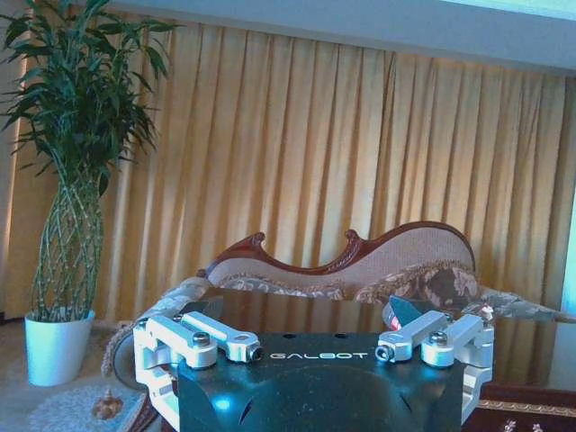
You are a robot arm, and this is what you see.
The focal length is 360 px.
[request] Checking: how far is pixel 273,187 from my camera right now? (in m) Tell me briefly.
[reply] Pixel 273,187 sits about 2.69 m away.
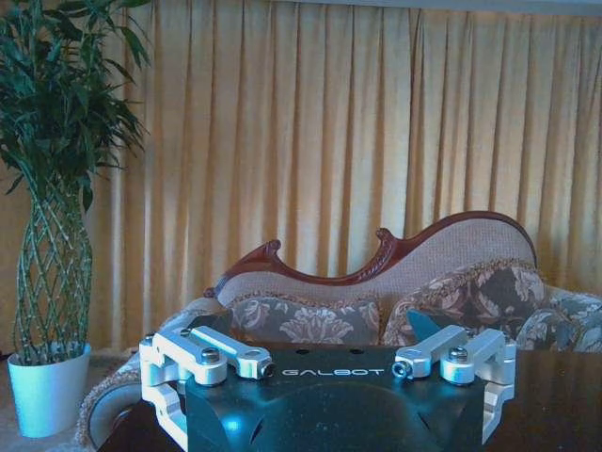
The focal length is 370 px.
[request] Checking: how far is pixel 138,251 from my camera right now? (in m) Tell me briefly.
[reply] Pixel 138,251 sits about 2.40 m away.
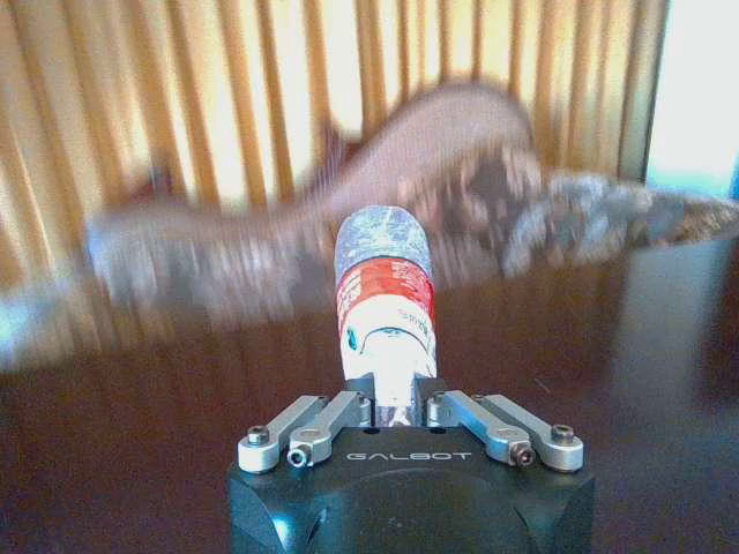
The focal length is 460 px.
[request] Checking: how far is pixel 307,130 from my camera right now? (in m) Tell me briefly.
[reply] Pixel 307,130 sits about 2.07 m away.
